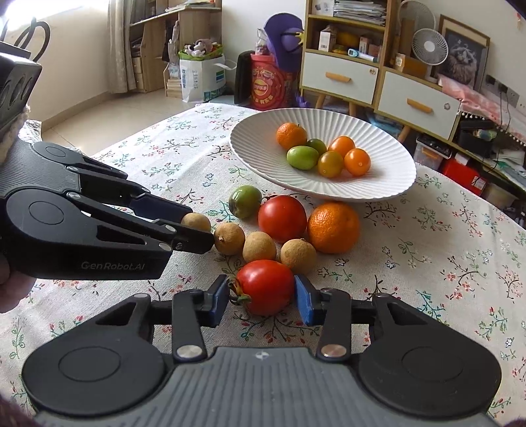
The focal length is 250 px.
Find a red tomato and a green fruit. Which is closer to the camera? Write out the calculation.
Red tomato: pixel (282, 217), depth ≈ 18.4 cm
Green fruit: pixel (245, 199), depth ≈ 20.8 cm
Depths: 18.4 < 20.8
Closer to the camera: red tomato
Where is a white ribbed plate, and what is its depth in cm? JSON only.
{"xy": [391, 174], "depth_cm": 23.0}
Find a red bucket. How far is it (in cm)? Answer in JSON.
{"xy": [273, 85], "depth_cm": 118.2}
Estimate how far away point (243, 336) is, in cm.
14.3
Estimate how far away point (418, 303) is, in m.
0.16
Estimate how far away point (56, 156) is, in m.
0.12
